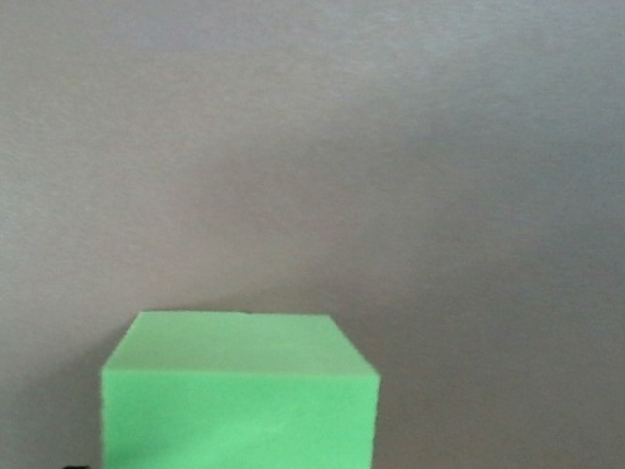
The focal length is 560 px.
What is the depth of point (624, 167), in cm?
17.7
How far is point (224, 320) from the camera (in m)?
0.167
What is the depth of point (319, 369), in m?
0.126
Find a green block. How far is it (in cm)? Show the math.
Pixel: (240, 416)
Endpoints: (104, 463), (369, 463)
Size in pixels = 369 - 104 = 265 px
Physical size ≈ 5.9 cm
Distance = focal length × physical size / size in pixels = 560 × 5.9 / 265 = 12.5 cm
